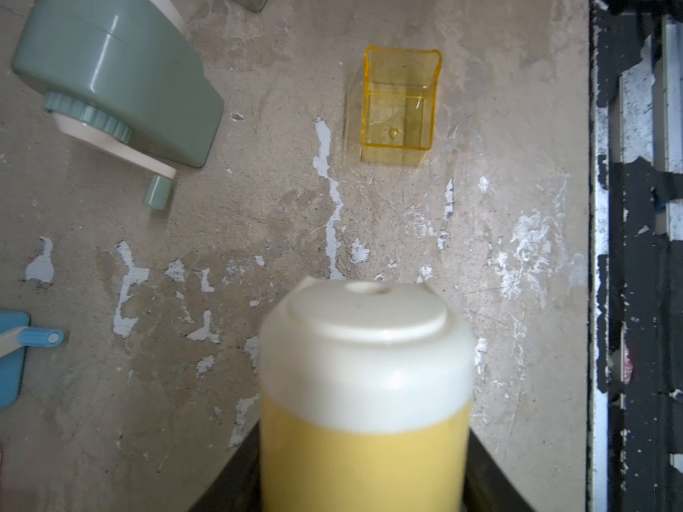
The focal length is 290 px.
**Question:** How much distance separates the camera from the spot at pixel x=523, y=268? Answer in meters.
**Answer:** Close to 0.185 m.

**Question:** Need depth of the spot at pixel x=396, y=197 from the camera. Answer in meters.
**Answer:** It's roughly 0.198 m from the lens.

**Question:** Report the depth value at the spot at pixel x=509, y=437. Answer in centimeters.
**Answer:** It's 17.8 cm away.

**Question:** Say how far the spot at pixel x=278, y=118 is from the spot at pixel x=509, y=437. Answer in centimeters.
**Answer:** approx 25.7 cm

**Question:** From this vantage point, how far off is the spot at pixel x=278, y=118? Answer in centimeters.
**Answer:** About 21.2 cm.

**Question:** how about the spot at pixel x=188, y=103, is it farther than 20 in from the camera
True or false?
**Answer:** False.

